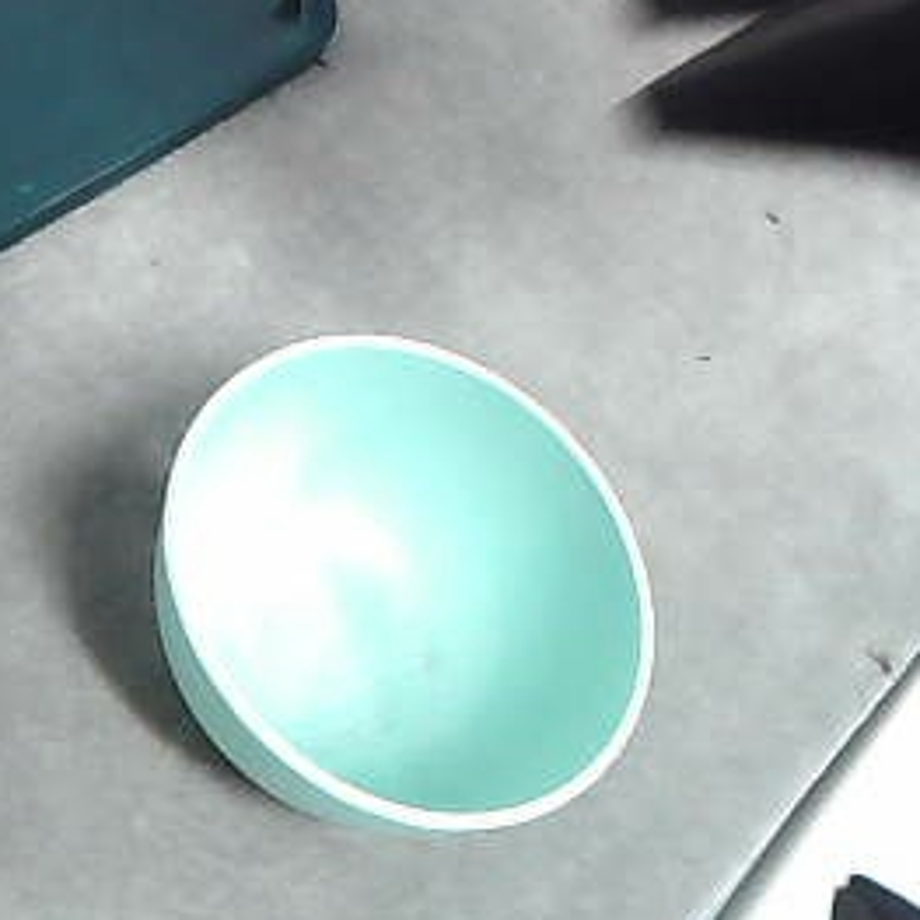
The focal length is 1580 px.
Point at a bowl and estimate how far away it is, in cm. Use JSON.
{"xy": [404, 585], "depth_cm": 42.2}
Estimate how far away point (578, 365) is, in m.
0.478
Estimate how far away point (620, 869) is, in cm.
40.8
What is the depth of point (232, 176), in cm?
45.8
